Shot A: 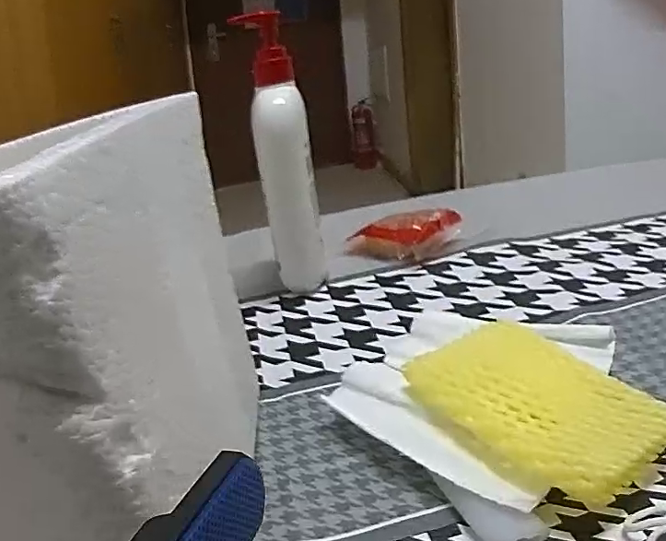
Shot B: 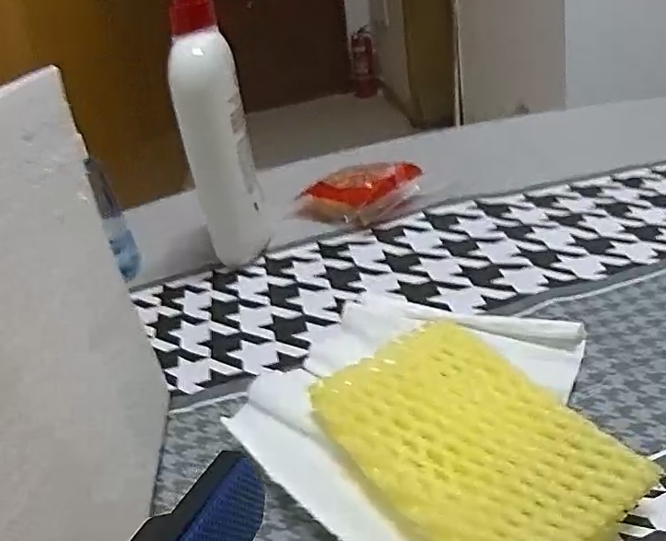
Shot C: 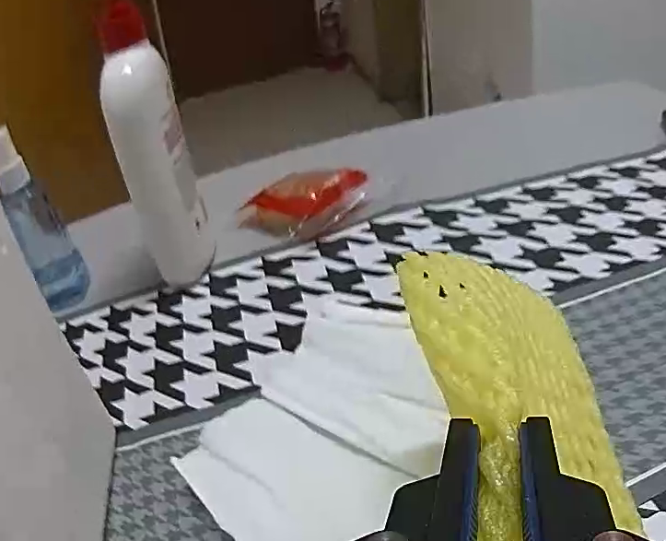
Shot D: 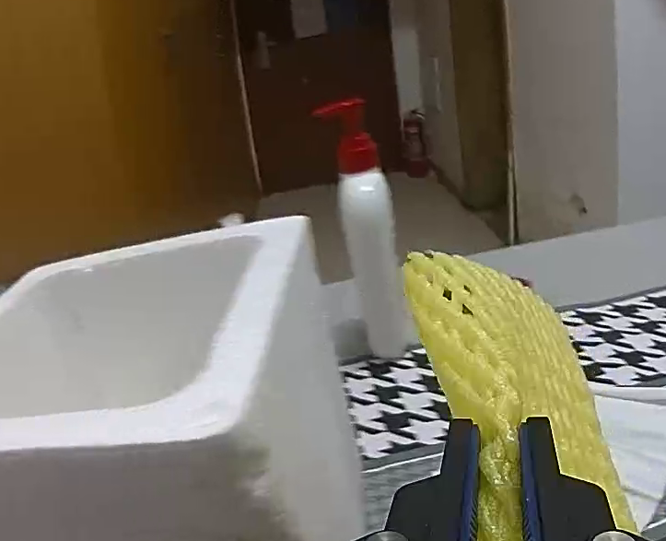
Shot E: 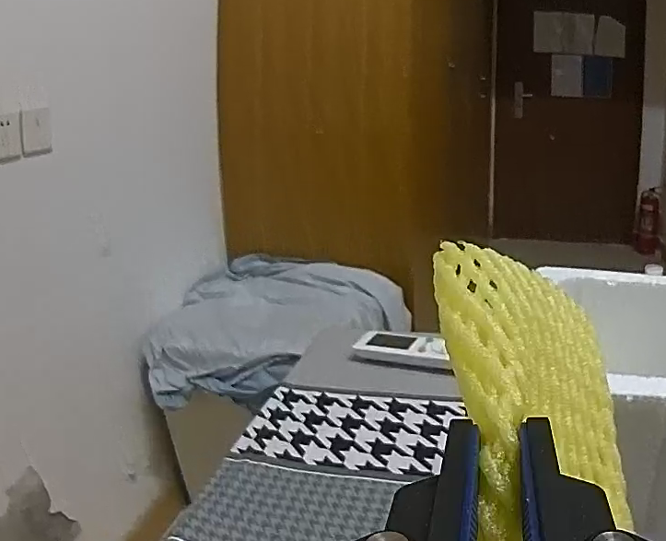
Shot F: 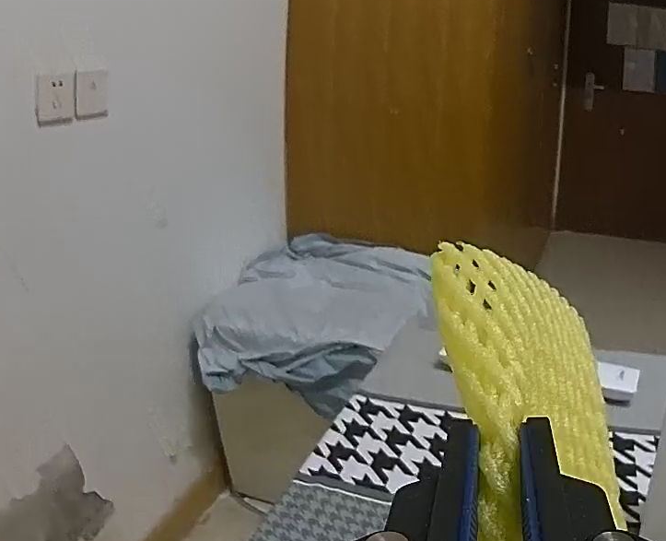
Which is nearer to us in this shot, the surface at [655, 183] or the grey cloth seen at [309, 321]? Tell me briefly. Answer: That would be the grey cloth seen at [309, 321].
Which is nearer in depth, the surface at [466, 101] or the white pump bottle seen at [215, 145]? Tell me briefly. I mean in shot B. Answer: The nearer one is the white pump bottle seen at [215, 145].
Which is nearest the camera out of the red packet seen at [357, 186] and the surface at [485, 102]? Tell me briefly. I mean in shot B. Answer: Going with the red packet seen at [357, 186].
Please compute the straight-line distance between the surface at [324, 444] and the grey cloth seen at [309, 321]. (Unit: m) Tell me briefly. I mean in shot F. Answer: About 0.82 m apart.
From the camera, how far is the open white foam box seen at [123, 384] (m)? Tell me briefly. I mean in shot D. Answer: The camera is 0.33 m from the open white foam box seen at [123, 384].
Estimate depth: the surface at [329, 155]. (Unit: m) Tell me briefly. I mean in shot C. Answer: It's roughly 0.47 m from the lens.
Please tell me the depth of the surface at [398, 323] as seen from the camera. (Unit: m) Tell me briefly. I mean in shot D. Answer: Around 0.44 m.
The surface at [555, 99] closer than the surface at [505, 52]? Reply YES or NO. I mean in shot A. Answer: YES.
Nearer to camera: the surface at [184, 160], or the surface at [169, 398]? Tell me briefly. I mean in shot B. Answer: I'd say the surface at [169, 398].
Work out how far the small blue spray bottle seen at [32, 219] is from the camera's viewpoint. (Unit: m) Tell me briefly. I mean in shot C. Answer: Approximately 0.35 m.
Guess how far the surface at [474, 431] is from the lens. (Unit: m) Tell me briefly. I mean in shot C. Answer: Its depth is about 0.11 m.
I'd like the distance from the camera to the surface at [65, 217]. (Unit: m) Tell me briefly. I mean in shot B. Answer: It's 0.20 m away.
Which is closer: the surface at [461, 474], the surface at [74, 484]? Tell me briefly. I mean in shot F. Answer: The surface at [461, 474], it seems.
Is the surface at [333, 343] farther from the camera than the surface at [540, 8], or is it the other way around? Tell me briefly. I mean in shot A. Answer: The surface at [540, 8] is farther.
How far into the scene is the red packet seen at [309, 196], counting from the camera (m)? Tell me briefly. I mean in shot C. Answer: Maybe 0.37 m.
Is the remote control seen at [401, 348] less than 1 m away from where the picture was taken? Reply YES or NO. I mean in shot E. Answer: YES.
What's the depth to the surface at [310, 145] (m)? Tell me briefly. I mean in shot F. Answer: About 1.61 m.
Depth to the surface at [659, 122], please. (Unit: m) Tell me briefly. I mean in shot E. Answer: 3.35 m or so.
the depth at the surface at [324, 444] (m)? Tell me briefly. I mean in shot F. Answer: Close to 0.44 m.
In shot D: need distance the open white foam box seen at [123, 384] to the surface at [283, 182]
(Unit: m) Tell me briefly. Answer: The distance is about 3.78 m.
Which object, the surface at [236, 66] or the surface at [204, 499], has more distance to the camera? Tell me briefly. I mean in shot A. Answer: The surface at [236, 66], I'd say.
